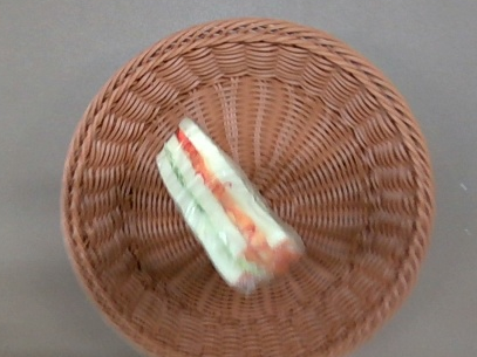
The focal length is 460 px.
Q1. Is it false that the basket @ (121, 285) sits right of the photo's centre? Answer in JSON.
A1. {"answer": "yes"}

Q2. To tow the basket @ (121, 285) closer to the centre of the photo, which side of it should the rope be tied to, left or right? Answer in JSON.
A2. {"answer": "right"}

